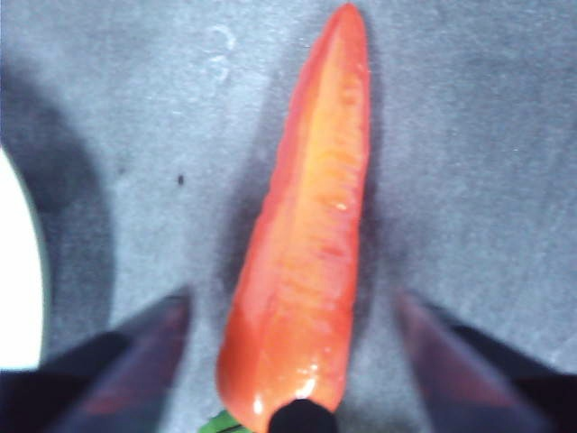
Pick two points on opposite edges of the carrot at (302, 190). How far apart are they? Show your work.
True size ~ 12.0 cm
Endpoints: (277, 409), (321, 35)
Apparent size = sqrt((321 - 277)**2 + (409 - 35)**2) = 377 px
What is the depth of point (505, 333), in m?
0.100
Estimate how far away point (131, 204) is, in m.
0.160
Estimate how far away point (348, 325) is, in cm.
12.4
